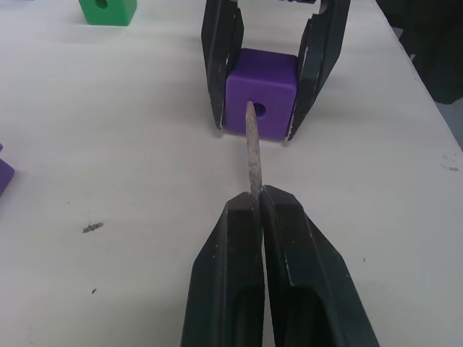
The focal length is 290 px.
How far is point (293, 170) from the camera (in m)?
0.130
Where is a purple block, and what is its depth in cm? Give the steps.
Location: (262, 76)
Edge pixels: (226, 88), (294, 99)
Size in the image = √((294 − 226)² + (99 − 88)²) = 69 px
True size ≈ 2.9 cm
Depth = focal length × true size / size in the image = 290 × 2.9 / 69 = 12.2 cm
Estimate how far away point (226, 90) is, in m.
0.124
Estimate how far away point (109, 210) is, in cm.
11.5
